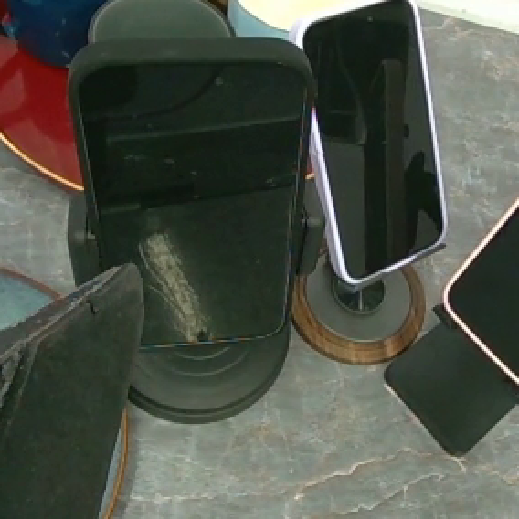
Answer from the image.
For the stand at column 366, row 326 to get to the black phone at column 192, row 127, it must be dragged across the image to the left.
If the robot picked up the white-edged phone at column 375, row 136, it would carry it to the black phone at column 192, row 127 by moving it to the left in the frame.
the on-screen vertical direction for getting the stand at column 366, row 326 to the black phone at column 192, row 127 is up
